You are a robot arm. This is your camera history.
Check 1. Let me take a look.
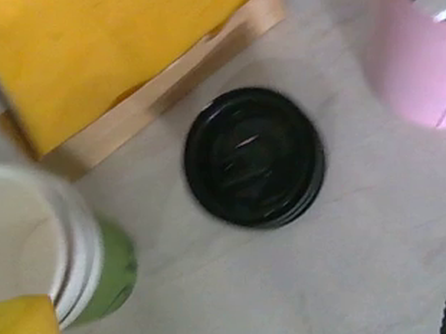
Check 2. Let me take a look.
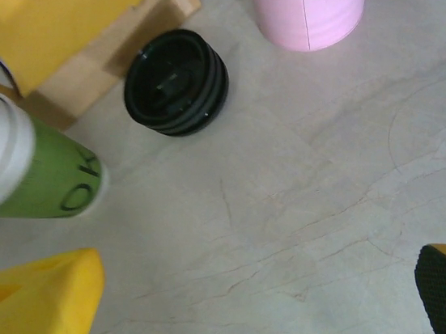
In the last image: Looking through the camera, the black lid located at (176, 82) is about 11.2 inches away.
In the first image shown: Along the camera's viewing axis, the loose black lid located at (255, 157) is 14.6 inches out.
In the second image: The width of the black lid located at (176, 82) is 3.4 inches.
